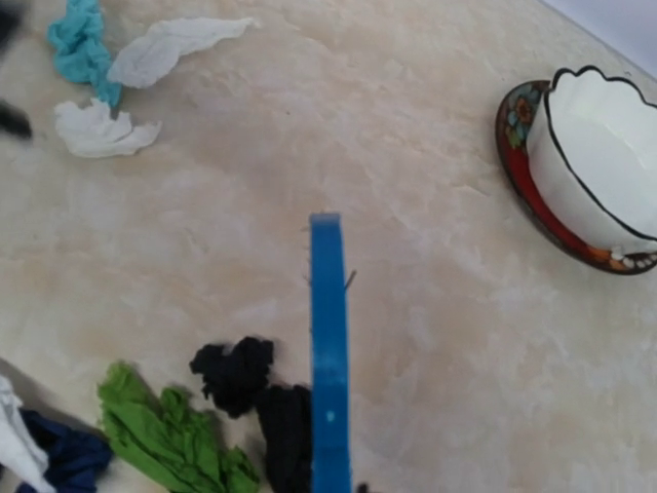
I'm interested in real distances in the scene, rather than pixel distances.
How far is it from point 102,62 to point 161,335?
161mm

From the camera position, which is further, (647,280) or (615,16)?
(615,16)

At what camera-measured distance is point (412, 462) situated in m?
0.244

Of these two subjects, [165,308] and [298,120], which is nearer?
[165,308]

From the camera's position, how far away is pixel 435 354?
10.72 inches

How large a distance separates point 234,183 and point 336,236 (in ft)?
0.550

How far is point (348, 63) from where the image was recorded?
1.135 ft

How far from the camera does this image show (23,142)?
0.839 feet

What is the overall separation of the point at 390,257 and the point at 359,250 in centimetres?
1.8

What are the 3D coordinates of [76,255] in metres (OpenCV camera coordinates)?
(-0.120, 0.004, 0.240)

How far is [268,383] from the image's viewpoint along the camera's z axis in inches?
9.41

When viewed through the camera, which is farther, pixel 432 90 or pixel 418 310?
pixel 432 90

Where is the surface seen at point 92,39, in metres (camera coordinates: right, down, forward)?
(-0.137, -0.123, 0.283)

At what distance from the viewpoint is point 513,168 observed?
329 mm

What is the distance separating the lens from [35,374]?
0.212m

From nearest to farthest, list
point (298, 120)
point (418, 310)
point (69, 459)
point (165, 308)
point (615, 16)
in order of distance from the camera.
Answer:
1. point (69, 459)
2. point (165, 308)
3. point (418, 310)
4. point (298, 120)
5. point (615, 16)

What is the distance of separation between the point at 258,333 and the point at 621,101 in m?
0.310

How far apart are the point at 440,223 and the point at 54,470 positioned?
240 mm

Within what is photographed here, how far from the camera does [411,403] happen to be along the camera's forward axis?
0.844ft

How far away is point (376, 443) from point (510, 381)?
3.49 inches

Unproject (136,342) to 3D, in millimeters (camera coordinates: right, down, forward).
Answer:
(-87, 44, 232)

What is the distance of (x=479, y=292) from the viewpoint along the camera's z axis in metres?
0.297

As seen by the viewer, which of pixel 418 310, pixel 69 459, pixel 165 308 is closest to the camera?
pixel 69 459
